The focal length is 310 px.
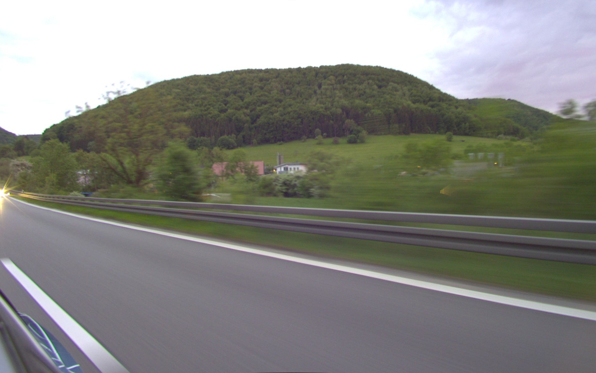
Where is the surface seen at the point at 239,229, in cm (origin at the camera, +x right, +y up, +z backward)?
(-160, -127, -921)

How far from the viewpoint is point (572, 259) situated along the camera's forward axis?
4.16 meters

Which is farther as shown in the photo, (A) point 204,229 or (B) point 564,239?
(A) point 204,229

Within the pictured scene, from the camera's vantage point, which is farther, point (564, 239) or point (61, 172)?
point (61, 172)

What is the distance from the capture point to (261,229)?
9.11 meters

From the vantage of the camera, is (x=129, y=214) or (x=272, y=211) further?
(x=129, y=214)

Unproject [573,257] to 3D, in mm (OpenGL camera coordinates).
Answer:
(3781, -948, -4177)

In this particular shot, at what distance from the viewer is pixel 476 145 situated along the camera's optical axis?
14807mm

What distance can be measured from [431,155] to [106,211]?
53829 mm

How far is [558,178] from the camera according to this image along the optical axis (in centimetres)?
730

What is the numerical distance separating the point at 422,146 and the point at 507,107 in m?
49.4

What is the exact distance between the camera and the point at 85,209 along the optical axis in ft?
65.0

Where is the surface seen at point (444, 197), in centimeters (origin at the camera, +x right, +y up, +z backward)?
(442, -33, -905)

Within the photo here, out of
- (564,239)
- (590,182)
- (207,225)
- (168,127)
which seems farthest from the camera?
(168,127)

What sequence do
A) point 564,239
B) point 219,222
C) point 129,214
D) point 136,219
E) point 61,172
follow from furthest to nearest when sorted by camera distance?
point 61,172 → point 129,214 → point 136,219 → point 219,222 → point 564,239

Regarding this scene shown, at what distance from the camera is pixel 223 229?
9219 mm

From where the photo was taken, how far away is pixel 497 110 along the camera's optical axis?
13178 millimetres

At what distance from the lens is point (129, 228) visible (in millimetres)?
12049

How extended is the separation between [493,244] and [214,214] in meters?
7.35

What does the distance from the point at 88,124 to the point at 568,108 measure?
62601mm

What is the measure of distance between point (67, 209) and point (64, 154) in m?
57.7

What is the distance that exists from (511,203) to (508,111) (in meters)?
8.35

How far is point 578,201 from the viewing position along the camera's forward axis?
6908 mm
